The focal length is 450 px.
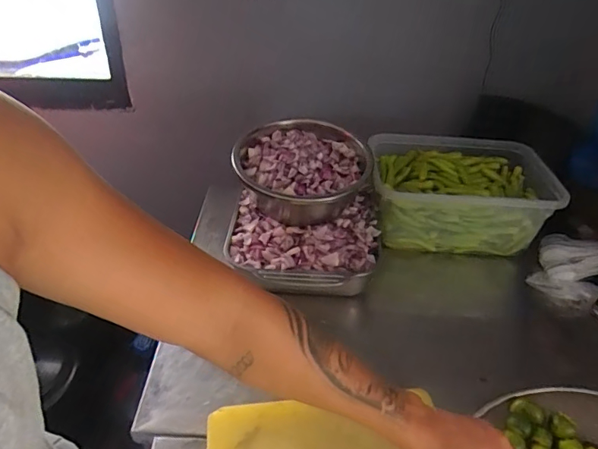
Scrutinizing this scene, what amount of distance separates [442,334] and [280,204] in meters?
0.456

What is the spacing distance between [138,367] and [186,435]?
1.637ft

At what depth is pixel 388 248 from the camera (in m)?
0.917

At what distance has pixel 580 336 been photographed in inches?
31.68

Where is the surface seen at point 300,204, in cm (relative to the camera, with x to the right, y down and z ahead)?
(0.3, -3.3, 74.7)

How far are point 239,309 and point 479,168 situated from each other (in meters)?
0.748

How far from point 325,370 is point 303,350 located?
0.030 meters

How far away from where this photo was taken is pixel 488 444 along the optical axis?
0.438 m

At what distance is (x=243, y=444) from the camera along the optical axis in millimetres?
562

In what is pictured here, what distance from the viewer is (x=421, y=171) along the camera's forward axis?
0.934 meters

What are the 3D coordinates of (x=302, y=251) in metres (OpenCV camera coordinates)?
(0.006, 0.046, 0.768)

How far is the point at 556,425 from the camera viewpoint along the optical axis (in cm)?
53.4

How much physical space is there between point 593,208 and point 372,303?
0.470 meters

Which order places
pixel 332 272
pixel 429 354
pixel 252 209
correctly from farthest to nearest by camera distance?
pixel 429 354
pixel 252 209
pixel 332 272

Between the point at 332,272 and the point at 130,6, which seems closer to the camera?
the point at 332,272

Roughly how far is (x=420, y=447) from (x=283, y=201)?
419 millimetres

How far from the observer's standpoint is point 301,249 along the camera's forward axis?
2.526 ft

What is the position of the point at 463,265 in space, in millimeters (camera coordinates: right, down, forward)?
(325, 80, 898)

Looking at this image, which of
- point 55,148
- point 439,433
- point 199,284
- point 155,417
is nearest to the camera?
point 55,148

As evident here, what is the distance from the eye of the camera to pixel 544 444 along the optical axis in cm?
52.6

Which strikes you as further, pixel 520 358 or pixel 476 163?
pixel 476 163

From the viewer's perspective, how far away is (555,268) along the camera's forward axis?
2.753 feet
